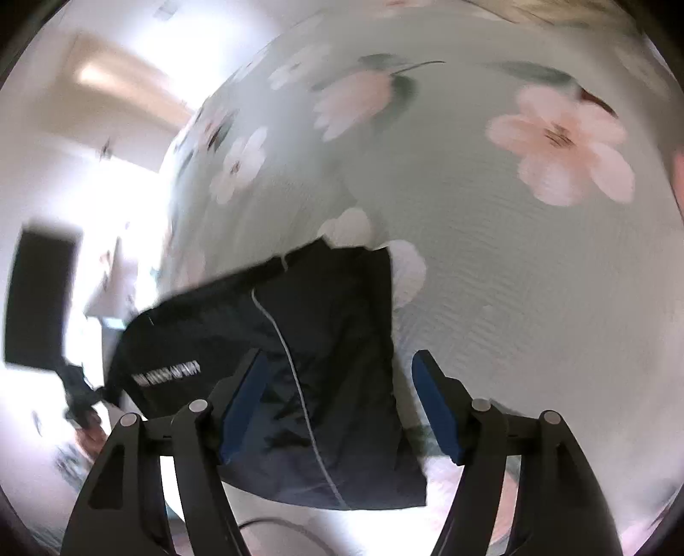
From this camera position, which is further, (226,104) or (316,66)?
(226,104)

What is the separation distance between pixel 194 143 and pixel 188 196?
0.938 feet

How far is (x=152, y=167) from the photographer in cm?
171.7

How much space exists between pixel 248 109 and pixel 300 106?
0.792 feet

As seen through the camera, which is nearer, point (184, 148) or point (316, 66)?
point (316, 66)

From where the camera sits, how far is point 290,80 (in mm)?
490

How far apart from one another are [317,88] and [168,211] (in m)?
0.630

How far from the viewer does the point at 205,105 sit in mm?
826

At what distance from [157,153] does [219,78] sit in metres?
1.087

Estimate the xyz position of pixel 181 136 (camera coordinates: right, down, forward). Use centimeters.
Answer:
(-72.0, -67.7, 89.1)

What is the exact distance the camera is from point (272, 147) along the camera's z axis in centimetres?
45.2

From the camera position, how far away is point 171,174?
0.818 metres

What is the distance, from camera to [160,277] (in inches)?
25.69

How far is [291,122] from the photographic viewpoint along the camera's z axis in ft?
1.435

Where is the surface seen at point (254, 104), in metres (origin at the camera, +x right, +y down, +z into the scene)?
(-0.228, -0.480, 0.551)

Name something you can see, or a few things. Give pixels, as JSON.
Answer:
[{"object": "floral bedspread", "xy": [513, 265]}, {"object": "black garment", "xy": [325, 364]}]

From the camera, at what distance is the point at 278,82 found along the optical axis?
20.33 inches
